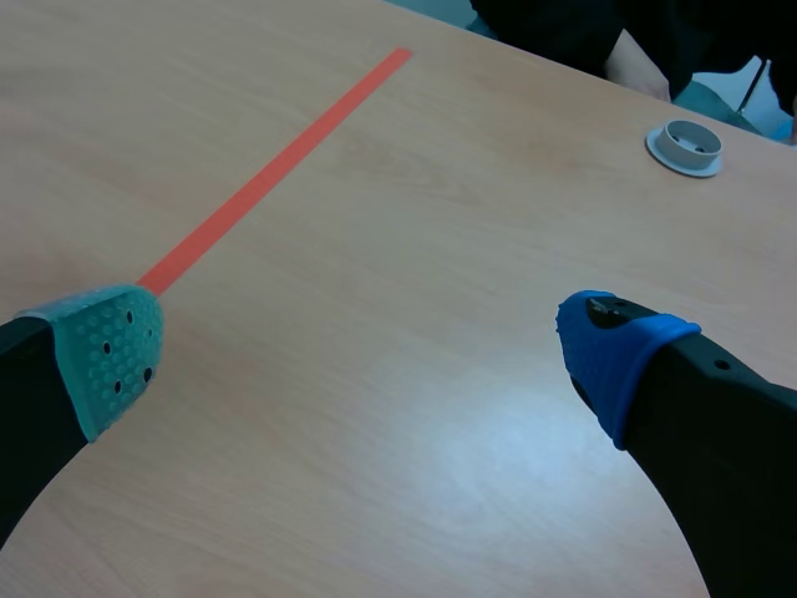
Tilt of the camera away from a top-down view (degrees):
36
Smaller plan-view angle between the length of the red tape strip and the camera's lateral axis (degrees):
63
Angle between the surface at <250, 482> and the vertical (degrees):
90
